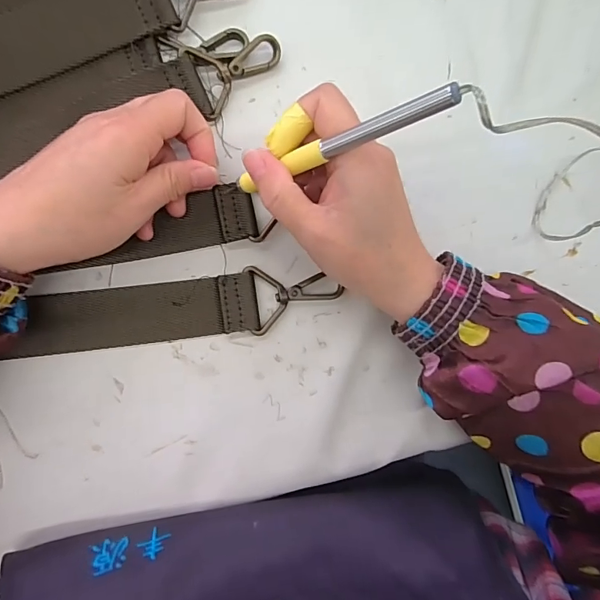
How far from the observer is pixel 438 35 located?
0.30 m

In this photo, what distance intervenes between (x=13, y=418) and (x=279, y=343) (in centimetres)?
15.8

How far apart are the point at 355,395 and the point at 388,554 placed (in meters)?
0.09

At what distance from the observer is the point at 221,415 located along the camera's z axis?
0.26m

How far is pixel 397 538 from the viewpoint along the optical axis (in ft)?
0.80

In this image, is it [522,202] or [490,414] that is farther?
[522,202]

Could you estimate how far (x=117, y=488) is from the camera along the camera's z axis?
25.0cm

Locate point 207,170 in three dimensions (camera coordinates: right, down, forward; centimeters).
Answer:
(-5.2, -7.3, 24.0)

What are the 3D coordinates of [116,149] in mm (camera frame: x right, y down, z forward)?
(-87, -71, 203)

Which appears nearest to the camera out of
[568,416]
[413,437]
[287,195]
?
[287,195]

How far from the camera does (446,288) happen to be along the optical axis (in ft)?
0.76

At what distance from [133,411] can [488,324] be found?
20.9 cm

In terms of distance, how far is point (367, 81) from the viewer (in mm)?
291

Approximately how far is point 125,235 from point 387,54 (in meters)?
0.21

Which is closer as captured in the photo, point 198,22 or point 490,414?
point 490,414

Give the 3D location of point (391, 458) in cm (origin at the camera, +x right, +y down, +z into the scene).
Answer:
(5.8, 10.1, 27.2)

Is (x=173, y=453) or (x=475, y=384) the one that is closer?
(x=475, y=384)

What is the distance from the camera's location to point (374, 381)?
0.28 metres

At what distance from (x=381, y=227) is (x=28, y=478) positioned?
0.793 feet

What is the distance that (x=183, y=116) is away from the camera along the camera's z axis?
22.5 centimetres

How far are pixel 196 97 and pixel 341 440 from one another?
0.23 metres

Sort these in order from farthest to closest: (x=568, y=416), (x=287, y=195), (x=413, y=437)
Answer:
(x=413, y=437), (x=568, y=416), (x=287, y=195)

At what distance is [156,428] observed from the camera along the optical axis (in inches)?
10.07
